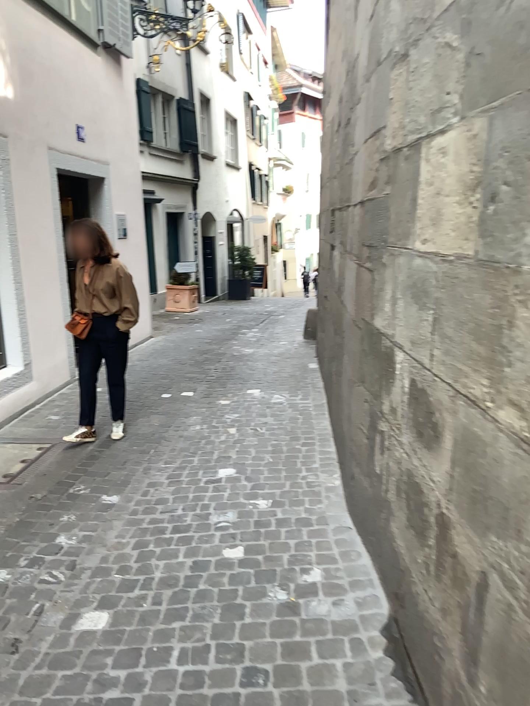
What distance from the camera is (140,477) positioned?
12.0 feet

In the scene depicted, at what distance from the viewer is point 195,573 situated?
2.60 metres

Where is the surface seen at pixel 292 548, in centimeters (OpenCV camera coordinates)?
(13, 96, 275)

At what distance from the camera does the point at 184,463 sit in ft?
12.6

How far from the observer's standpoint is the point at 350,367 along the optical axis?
2875 millimetres

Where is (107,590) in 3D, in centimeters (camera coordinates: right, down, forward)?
(-67, 105, 251)

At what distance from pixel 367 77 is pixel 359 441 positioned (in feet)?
5.47

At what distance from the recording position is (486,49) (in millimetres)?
1394

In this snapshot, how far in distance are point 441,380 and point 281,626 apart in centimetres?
118

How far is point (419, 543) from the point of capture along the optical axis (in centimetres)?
195

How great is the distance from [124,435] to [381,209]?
2744 millimetres

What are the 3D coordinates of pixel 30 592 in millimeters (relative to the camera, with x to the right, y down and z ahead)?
(-999, 1061, 2510)

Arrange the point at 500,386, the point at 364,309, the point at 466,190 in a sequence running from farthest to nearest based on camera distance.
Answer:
the point at 364,309
the point at 466,190
the point at 500,386

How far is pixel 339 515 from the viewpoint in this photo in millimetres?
3049

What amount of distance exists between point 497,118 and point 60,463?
11.1ft

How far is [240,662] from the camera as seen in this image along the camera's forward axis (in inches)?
80.5

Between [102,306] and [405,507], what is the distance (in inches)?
108

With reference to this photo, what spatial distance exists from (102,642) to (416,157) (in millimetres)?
2070

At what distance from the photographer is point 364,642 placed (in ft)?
6.87

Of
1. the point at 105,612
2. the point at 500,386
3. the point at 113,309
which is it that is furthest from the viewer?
the point at 113,309

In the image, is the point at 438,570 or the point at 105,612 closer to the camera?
the point at 438,570

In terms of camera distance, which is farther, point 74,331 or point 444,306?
point 74,331
